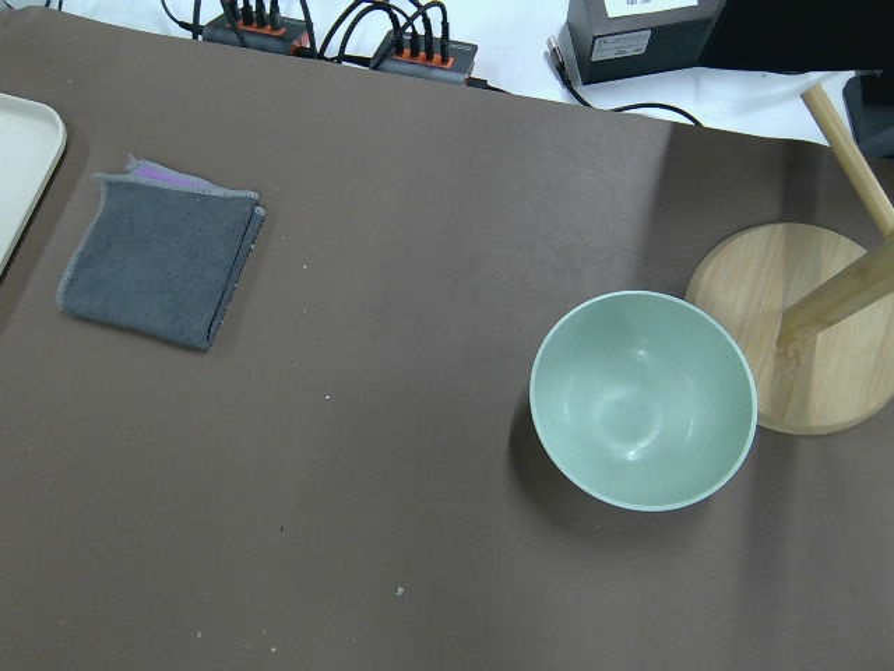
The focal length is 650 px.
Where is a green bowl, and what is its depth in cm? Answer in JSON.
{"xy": [644, 397], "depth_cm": 43.5}
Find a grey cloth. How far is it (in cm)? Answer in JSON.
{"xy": [157, 264], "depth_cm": 48.5}
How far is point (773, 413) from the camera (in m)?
0.429
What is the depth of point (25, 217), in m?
0.506
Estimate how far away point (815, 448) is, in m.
0.430
